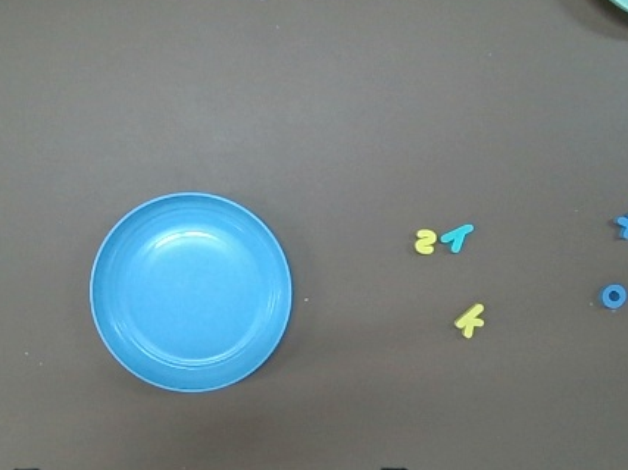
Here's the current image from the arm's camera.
Before I pick it up, is the blue plate at pixel 190,278 wider than 30 cm?

no

How far does the camera sit from the blue plate at pixel 190,278?

57.4 cm

